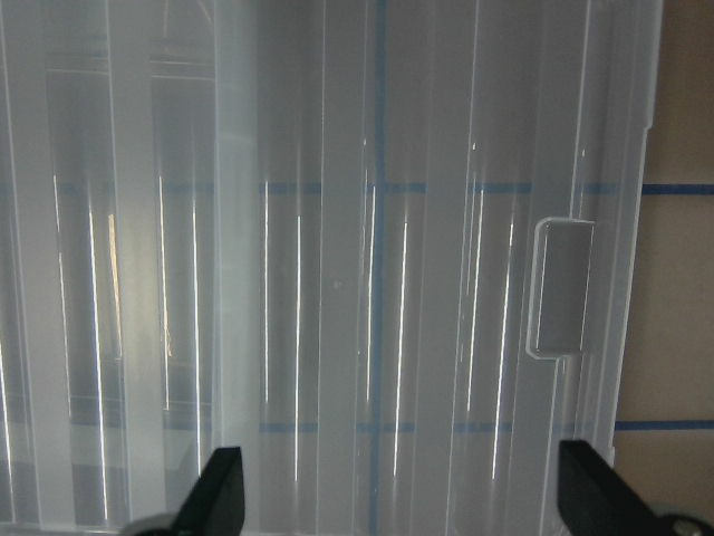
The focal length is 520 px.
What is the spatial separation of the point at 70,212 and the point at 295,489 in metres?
0.347

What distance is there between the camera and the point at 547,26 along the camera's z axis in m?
0.463

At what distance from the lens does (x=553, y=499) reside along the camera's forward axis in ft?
1.750

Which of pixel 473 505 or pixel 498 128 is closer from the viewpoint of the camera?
pixel 498 128

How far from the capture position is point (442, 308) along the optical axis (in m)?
0.504

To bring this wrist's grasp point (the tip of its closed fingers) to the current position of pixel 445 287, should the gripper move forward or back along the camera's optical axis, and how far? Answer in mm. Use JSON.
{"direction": "forward", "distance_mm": 340}

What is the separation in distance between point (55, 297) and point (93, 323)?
0.042 metres

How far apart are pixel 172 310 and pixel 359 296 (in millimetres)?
179

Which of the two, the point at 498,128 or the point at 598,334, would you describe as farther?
the point at 598,334

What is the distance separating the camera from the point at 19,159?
46.9cm

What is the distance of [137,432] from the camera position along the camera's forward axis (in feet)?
1.678

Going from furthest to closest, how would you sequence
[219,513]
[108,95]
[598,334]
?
[598,334], [108,95], [219,513]

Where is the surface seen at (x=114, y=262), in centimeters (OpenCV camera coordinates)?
(-22.9, -0.5, 48.6)

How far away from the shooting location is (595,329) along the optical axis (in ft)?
1.674

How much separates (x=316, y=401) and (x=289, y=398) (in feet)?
0.088

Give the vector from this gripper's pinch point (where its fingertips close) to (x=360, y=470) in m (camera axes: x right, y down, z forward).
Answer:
(-0.010, 0.149, 0.370)

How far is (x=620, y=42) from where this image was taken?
1.530 feet

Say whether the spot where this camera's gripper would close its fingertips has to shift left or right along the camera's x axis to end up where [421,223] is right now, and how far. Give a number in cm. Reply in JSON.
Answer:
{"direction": "right", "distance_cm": 4.7}

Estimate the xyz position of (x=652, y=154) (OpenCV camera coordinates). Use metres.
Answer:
(0.273, -0.106, 0.484)

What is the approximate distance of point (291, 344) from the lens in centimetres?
50.7

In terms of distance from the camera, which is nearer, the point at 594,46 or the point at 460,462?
the point at 594,46

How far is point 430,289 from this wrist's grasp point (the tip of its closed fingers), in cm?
34.7

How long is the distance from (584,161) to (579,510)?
1.365ft

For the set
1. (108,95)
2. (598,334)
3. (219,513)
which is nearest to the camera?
(219,513)

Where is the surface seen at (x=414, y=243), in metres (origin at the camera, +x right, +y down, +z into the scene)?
(0.052, -0.023, 0.493)

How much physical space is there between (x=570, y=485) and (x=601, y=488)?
0.062ft

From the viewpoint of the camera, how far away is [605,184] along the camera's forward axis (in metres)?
0.487
